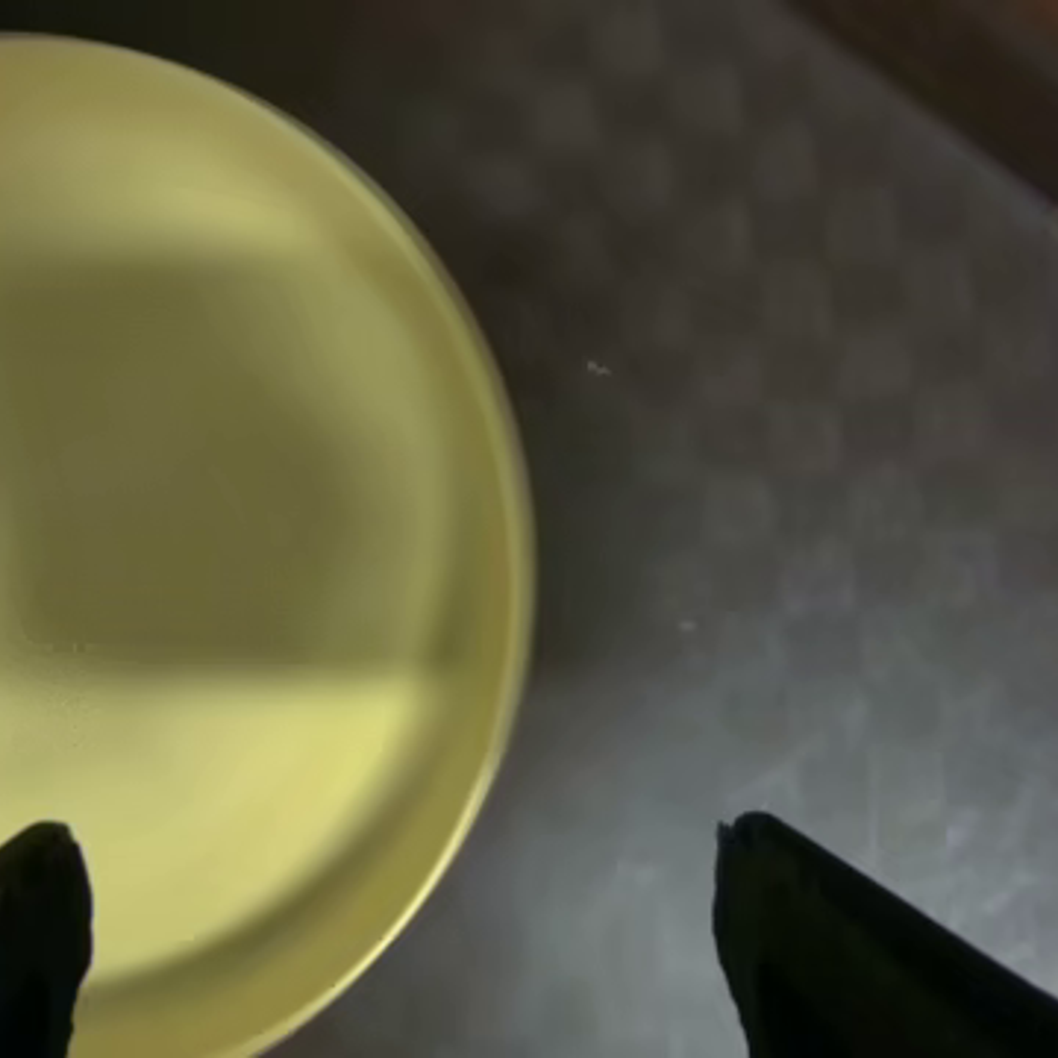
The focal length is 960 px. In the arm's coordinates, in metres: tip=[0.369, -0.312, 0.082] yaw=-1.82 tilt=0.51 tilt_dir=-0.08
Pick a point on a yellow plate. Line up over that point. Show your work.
Yellow plate: at (7, 530)
Going straight down, the gripper lands at: (422, 739)
Error right in the picture ≈ -0.082 m
Error up in the picture ≈ 0.037 m
Picture right, in the arm's axes = (cos(yaw), sin(yaw)) = (cos(-1.82), sin(-1.82)) = (-0.247, -0.969)
Picture up, in the arm's axes = (-sin(yaw), cos(yaw)) = (0.969, -0.247)
Move = error right · picture right + error up · picture up = -0.082 · (-0.247, -0.969) + 0.037 · (0.969, -0.247) = (0.056, 0.070) m
Target = tip + move = (0.369, -0.312) + (0.056, 0.070) = (0.425, -0.242) m
Distance to move = √(0.056² + 0.070²) = 0.090 m
Lined up before moving (within 0.02 m)? 0.090 ≥ 0.02, so no
